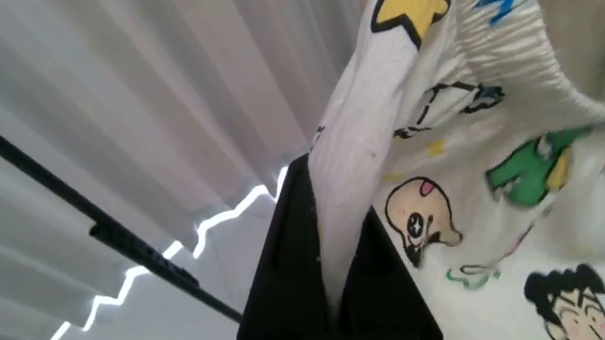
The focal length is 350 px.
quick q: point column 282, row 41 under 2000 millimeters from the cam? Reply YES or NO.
YES

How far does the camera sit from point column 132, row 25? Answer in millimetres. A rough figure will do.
855 millimeters

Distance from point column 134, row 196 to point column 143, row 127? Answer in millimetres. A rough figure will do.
258 millimeters

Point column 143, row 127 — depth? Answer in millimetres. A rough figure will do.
1032 millimeters

